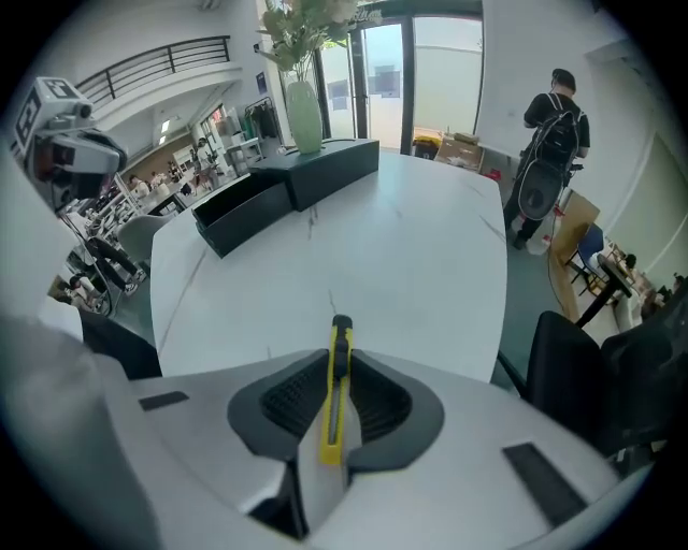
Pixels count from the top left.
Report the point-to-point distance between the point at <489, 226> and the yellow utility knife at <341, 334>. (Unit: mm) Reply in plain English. The real-world distance between the point at <489, 226> and the yellow utility knife at <341, 334> is approximately 261 mm.
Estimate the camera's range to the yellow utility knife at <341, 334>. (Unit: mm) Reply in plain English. The distance between the lens and the yellow utility knife at <341, 334> is 116 mm.
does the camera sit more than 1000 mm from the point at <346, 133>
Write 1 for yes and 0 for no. 1
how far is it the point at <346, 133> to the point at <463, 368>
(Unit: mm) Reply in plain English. The estimated distance from the point at <463, 368> to the point at <346, 133> is 3500 mm.
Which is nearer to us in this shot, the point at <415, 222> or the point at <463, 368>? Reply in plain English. Between the point at <415, 222> and the point at <463, 368>, the lens is nearest to the point at <463, 368>.
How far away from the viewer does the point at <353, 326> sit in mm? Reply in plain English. The depth of the point at <353, 326> is 123 mm.
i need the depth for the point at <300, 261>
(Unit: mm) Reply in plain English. From where the picture was taken, the point at <300, 261> is about 174 mm away.
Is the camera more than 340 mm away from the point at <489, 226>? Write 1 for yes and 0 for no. 0
